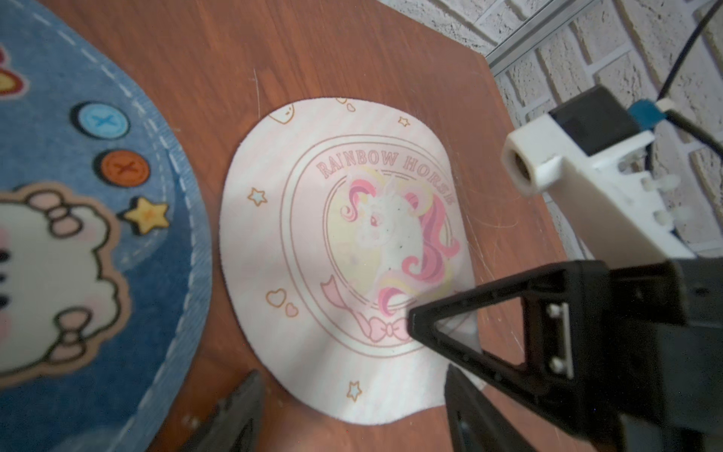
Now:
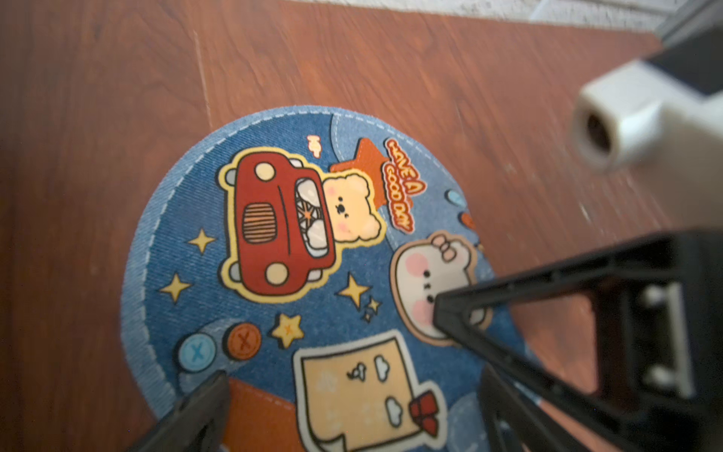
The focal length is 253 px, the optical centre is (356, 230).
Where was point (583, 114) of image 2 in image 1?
moved
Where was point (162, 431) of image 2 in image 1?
on the gripper
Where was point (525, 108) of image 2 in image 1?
[348, 92]
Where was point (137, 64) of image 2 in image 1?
out of view
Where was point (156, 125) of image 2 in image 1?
out of view
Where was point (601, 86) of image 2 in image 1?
moved
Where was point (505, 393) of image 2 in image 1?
on the gripper
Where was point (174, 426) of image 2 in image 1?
on the gripper
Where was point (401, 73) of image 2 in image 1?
out of view
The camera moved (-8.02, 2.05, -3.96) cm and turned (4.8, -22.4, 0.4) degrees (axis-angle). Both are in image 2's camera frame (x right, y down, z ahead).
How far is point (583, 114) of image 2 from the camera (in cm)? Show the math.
In image 1: it moved, so can't triangulate
Depth: about 9.6 cm
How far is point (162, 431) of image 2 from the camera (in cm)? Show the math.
In image 1: it moves with the camera, so can't triangulate
Depth: about 6.5 cm
